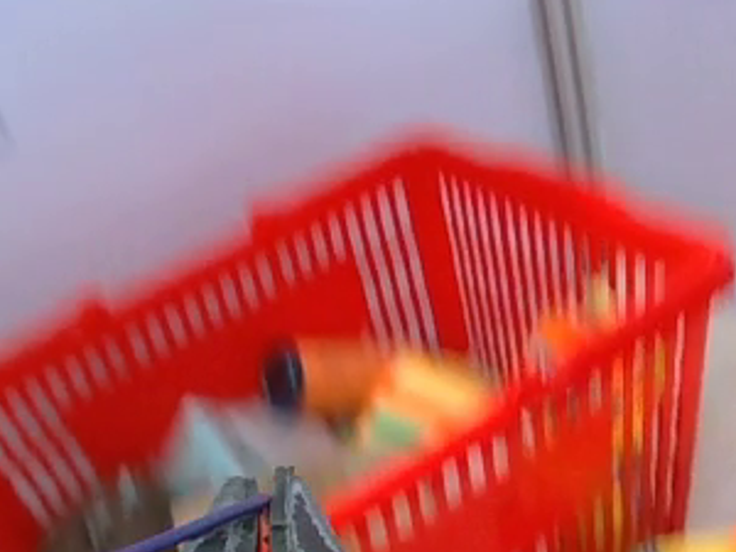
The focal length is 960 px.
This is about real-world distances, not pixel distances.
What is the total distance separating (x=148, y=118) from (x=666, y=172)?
46.5 cm

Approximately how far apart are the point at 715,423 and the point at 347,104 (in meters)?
0.39

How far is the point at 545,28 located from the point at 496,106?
0.08m

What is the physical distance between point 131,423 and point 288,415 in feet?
0.39

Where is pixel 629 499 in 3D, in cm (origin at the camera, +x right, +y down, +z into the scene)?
(15.8, 13.6, 58.8)

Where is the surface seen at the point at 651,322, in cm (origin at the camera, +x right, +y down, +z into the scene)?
(14.5, 2.5, 50.9)

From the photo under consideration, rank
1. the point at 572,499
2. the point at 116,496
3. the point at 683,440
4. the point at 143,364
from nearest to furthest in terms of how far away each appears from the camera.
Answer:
the point at 572,499 → the point at 683,440 → the point at 116,496 → the point at 143,364

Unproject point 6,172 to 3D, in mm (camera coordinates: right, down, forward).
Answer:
(-257, -73, 673)

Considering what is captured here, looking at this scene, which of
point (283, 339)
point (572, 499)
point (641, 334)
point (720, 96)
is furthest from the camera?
point (720, 96)

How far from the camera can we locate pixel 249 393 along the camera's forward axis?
74.4 cm

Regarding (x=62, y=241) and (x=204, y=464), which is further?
(x=62, y=241)

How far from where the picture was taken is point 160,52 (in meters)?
0.71

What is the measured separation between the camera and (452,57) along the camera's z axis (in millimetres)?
860

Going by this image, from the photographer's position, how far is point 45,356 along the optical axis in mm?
653

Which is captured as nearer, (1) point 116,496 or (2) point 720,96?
(1) point 116,496

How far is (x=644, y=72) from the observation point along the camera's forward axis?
862 millimetres

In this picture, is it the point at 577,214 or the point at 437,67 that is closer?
the point at 577,214

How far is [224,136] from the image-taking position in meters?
0.76

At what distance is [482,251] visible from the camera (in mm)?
744

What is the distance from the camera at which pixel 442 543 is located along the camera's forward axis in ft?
1.65

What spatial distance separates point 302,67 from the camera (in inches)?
30.81

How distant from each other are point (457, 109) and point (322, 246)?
218 mm

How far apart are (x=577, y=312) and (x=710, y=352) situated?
0.795ft
